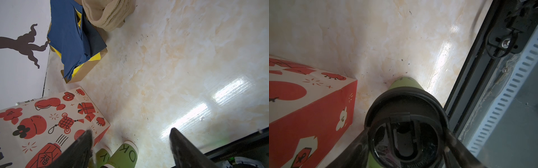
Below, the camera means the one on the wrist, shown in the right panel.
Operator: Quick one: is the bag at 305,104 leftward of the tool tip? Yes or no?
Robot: yes
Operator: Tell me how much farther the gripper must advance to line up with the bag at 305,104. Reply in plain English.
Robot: In the gripper's forward direction, the gap from the tips to the bag at 305,104 measures 0.017 metres.
